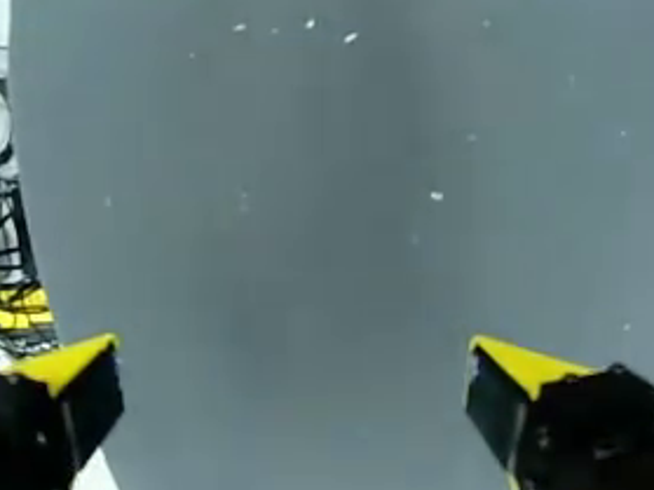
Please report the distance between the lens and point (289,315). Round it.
Around 28 centimetres

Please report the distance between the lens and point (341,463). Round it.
Around 30 centimetres

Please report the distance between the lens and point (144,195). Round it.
Around 27 centimetres

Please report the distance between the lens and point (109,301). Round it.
Around 28 centimetres

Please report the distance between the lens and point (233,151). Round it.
Around 26 centimetres

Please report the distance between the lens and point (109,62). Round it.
Around 25 centimetres

